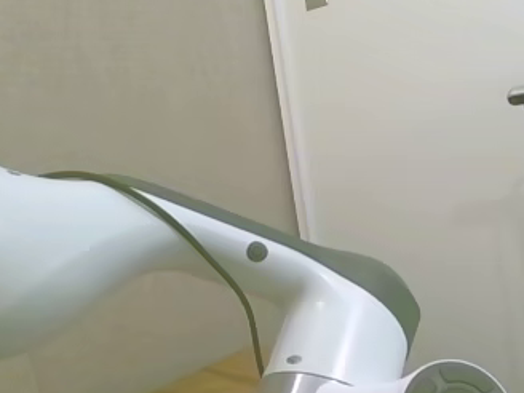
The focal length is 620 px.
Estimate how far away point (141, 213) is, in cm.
38.0
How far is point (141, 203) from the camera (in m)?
0.384
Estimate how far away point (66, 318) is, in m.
0.349
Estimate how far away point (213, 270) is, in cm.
43.3
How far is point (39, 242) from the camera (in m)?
0.329
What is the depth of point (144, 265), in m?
0.391
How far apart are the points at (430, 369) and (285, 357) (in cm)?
10.5
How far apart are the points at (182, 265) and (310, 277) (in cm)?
8.8
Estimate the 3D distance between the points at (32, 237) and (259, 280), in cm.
15.5
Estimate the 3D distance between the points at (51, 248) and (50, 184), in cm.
4.8
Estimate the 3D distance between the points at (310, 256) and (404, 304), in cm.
7.6
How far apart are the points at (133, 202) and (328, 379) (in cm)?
16.4
